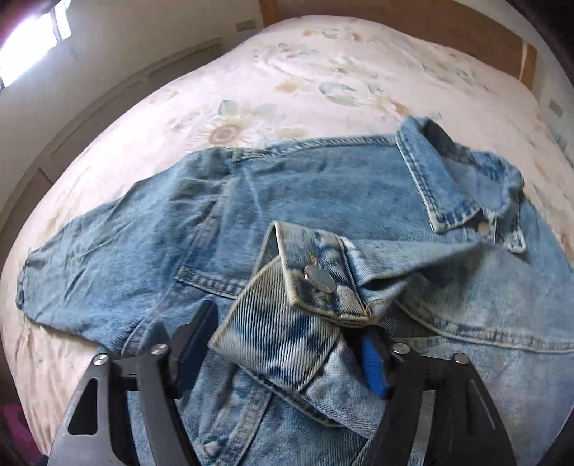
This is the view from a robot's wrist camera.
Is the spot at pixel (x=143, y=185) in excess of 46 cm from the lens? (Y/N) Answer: N
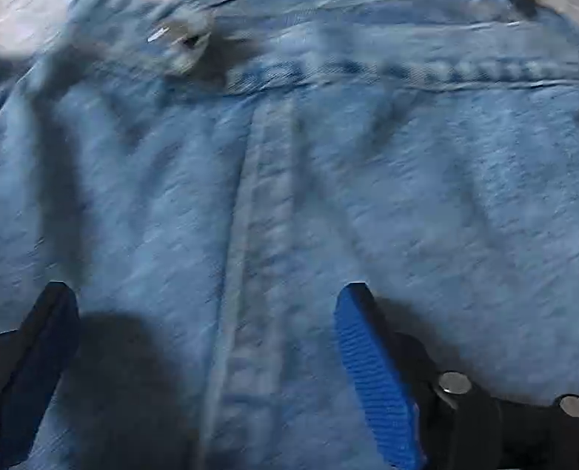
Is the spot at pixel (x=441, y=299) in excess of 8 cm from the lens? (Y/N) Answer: Y
